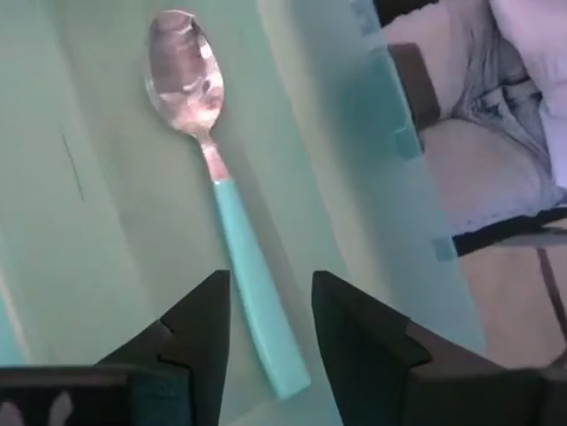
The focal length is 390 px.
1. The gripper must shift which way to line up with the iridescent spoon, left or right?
left
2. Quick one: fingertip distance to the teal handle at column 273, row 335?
78 millimeters
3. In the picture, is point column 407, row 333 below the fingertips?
yes
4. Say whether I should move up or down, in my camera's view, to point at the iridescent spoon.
up
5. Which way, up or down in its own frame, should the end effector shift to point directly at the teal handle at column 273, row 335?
down
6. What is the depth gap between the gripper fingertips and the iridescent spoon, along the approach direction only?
91 millimeters
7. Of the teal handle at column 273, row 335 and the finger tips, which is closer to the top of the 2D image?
the finger tips
